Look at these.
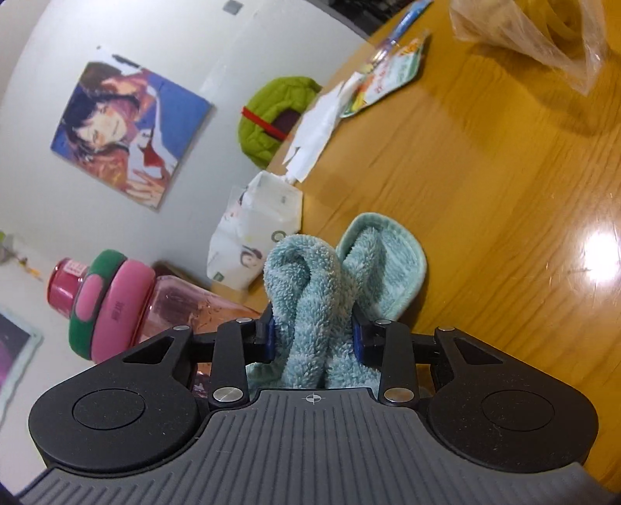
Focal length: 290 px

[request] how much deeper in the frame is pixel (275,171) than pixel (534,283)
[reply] roughly 51.4 cm
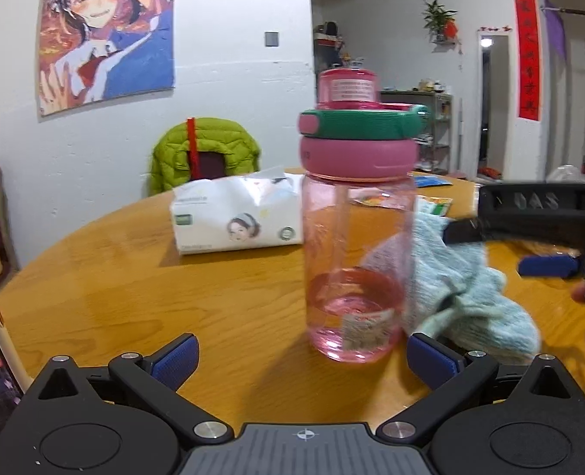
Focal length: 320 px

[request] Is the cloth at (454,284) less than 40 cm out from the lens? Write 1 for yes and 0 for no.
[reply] 1
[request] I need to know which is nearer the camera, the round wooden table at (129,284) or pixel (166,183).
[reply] the round wooden table at (129,284)
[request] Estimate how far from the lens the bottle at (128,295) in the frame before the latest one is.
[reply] roughly 12.5 cm
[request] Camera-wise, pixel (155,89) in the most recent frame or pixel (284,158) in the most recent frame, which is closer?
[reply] pixel (155,89) in the most recent frame
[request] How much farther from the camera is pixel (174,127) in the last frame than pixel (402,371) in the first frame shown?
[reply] 128.5 cm
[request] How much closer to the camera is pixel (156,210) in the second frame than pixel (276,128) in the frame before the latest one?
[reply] 73.9 cm
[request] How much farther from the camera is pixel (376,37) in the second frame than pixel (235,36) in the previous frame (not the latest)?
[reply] 171.4 cm
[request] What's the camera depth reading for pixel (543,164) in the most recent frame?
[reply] roughly 205.1 cm
